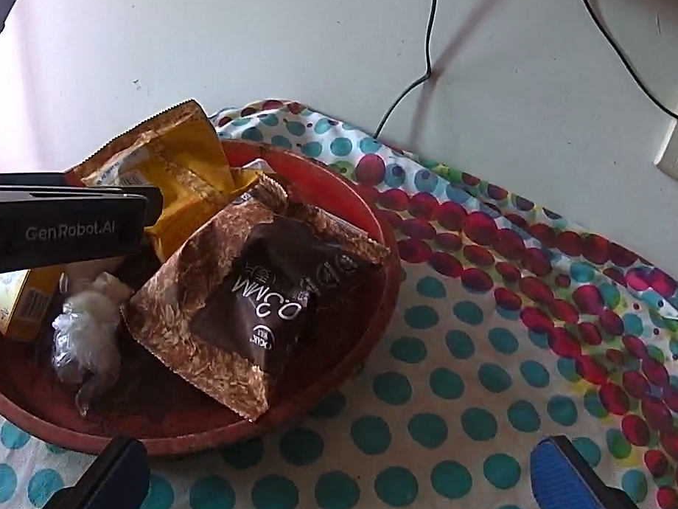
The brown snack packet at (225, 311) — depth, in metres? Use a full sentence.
In this image, the depth of the brown snack packet at (225, 311) is roughly 0.233 m.

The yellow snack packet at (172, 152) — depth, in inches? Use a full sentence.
The yellow snack packet at (172, 152) sits 12.3 in from the camera.

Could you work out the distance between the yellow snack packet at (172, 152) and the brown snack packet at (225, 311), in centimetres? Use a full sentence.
The yellow snack packet at (172, 152) and the brown snack packet at (225, 311) sit about 15.8 cm from each other.

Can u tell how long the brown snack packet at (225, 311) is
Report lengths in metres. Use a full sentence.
At its longest, the brown snack packet at (225, 311) measures roughly 0.123 m.

